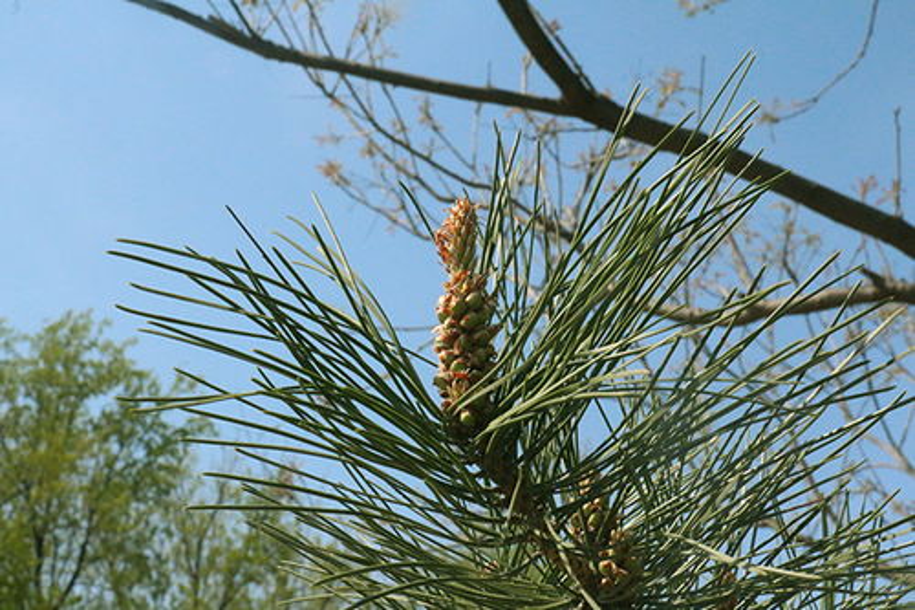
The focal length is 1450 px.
What depth would a depth sensor at the camera report for the young pine cone near x=463, y=323? Give it in cm.
=> 49.1 centimeters.
Depth estimate for pixel x=352, y=442, please. Give it in cm.
=> 47.6 centimeters.
From where this photo was taken, how far away is pixel x=449, y=387? Give it in cm.
=> 49.0 centimeters.
how about pixel x=646, y=457, is it farther than 100 centimeters from the camera
Yes or no?
=> No.
I'd like the distance from the camera to pixel x=255, y=305. Give it in cm.
=> 45.7 centimeters.
